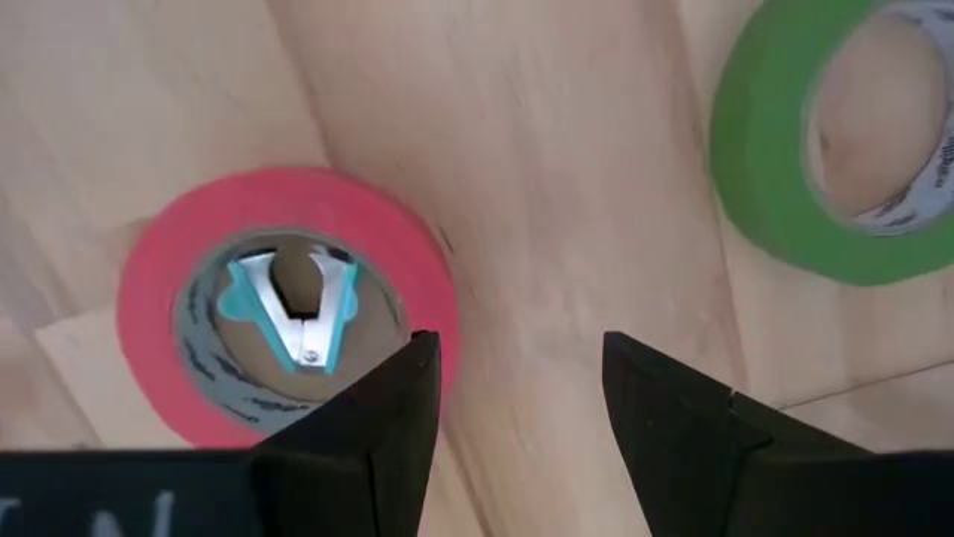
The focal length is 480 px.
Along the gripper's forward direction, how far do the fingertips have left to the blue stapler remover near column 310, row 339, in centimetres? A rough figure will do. 6 centimetres
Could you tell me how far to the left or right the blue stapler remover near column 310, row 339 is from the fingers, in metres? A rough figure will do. Left: 0.07 metres
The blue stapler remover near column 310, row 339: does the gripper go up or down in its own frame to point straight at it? Down
